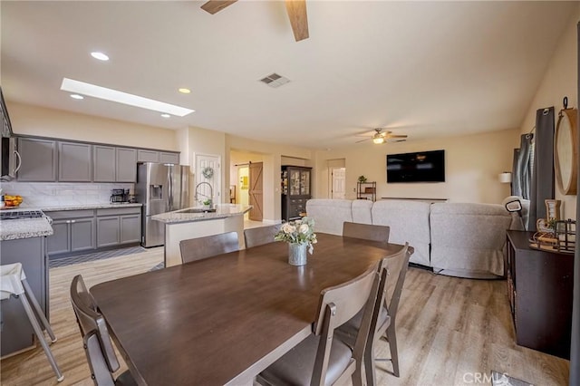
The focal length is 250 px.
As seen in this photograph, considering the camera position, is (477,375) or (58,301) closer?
(477,375)

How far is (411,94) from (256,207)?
6.39 m

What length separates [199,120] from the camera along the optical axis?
16.8ft

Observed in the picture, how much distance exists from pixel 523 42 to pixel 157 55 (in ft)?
12.3

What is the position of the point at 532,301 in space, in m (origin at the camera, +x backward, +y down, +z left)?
(-1.92, 0.84, -1.89)

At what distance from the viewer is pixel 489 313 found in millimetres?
2443

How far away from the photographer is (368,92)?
3.66 metres

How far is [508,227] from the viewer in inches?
123

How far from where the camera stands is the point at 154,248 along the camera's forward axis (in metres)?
5.04

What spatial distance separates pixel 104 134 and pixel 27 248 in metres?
3.80

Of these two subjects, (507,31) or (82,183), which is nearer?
(507,31)

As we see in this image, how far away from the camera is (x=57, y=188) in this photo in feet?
15.1

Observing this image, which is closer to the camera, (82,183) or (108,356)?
(108,356)

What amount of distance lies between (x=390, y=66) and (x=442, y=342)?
2827 millimetres

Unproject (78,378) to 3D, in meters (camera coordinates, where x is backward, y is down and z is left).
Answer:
(-1.68, 1.27, 1.45)

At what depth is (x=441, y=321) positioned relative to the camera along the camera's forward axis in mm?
2316

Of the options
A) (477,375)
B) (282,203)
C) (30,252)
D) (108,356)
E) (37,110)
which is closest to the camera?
(108,356)

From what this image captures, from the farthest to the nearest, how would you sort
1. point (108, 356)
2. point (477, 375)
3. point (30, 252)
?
1. point (30, 252)
2. point (477, 375)
3. point (108, 356)

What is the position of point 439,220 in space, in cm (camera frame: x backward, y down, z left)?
(-342, 38, -207)

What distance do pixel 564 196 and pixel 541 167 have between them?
0.41 m

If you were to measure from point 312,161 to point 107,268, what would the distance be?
7.42 meters

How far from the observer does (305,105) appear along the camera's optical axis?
424 centimetres

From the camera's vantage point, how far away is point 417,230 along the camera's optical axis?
3.62 metres
